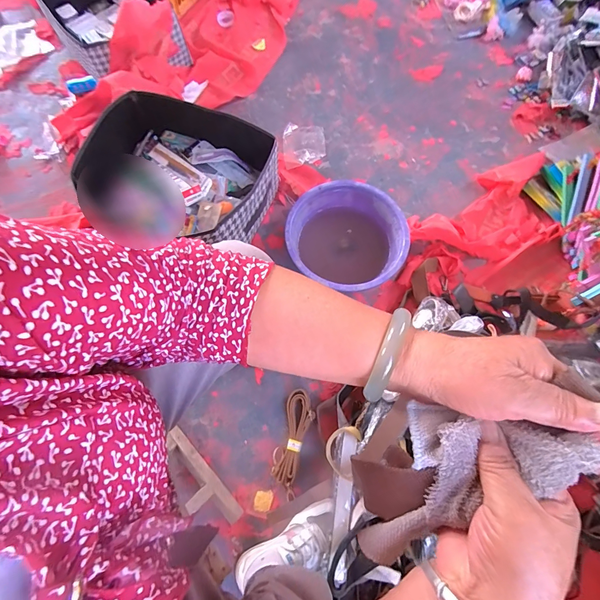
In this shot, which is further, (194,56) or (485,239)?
(194,56)

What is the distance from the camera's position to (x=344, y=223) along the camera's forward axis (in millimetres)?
876

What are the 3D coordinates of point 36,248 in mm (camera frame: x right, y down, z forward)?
(-141, -28, 178)

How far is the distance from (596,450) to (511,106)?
49.97 inches

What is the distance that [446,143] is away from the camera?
102.5 centimetres

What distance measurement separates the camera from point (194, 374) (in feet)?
1.273

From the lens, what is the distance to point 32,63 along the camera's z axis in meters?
1.202

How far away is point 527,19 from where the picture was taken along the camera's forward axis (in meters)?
1.226

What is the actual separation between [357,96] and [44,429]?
1.208 meters

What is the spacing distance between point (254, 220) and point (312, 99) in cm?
53.2

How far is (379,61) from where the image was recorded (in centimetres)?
112.6

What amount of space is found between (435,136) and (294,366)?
1054mm

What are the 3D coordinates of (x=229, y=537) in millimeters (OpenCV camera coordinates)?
(-145, 489, 683)

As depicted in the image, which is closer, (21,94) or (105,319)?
(105,319)

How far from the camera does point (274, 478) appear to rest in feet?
2.302

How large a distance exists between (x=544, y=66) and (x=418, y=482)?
1.475 metres

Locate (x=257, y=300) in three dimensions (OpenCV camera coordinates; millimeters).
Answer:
(-33, 0, 258)

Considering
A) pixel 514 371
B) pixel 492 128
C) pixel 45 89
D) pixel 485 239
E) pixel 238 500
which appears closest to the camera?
pixel 514 371

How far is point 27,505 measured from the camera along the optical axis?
0.166m

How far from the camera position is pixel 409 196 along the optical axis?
0.968m

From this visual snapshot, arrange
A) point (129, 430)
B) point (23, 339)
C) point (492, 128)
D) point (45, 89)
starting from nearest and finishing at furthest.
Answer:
point (23, 339)
point (129, 430)
point (492, 128)
point (45, 89)

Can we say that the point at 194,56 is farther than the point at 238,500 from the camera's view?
Yes

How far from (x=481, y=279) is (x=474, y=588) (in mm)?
822
